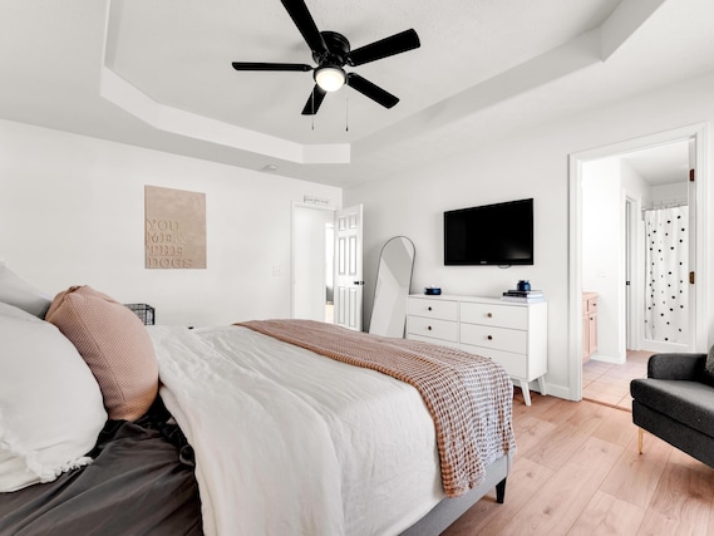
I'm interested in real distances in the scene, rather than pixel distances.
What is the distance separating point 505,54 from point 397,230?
2417 millimetres

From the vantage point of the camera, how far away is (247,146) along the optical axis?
3739 millimetres

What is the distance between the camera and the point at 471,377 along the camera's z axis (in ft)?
4.61

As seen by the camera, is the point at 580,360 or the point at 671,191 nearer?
the point at 580,360

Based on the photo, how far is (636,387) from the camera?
77.8 inches

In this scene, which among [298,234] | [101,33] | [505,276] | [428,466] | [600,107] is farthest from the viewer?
[298,234]

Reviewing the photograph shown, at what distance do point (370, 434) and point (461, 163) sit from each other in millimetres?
3332

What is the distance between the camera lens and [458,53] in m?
2.35

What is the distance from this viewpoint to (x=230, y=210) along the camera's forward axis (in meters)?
4.25

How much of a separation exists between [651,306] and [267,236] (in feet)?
17.1

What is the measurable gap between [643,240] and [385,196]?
11.6ft

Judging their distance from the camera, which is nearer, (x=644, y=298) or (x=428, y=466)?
(x=428, y=466)

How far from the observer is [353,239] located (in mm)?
4881

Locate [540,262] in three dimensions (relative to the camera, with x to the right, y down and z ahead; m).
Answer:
(1.70, -0.05, 3.08)

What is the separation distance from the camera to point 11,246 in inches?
121

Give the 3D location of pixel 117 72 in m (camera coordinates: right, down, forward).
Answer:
(-1.82, -1.49, 2.66)

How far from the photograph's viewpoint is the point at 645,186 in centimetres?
469

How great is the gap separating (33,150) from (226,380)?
11.2 feet

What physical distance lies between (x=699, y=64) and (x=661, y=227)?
298 cm

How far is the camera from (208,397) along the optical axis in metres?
1.03

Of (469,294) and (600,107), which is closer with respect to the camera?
(600,107)

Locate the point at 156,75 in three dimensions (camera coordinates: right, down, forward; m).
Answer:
(-1.55, -1.49, 2.71)

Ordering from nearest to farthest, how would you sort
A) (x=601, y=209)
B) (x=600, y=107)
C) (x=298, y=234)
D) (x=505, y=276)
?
1. (x=600, y=107)
2. (x=505, y=276)
3. (x=601, y=209)
4. (x=298, y=234)
